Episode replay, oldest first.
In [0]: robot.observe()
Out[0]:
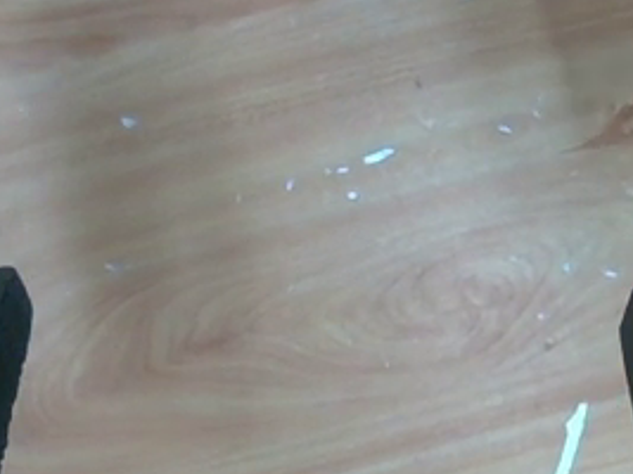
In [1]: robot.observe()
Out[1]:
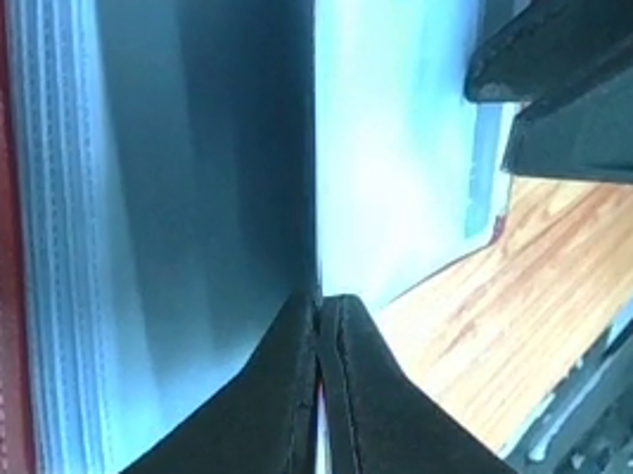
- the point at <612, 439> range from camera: 42.0 cm
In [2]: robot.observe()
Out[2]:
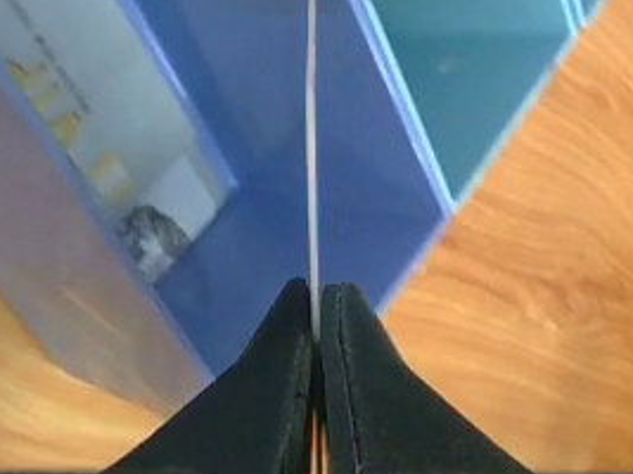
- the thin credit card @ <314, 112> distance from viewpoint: 23.8 cm
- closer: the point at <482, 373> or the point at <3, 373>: The point at <3, 373>
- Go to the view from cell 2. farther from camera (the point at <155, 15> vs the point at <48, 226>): The point at <155, 15>
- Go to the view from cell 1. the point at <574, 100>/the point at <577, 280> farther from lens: The point at <577, 280>
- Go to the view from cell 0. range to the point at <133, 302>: 28.5 cm
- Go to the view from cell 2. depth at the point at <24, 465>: 24.7 cm
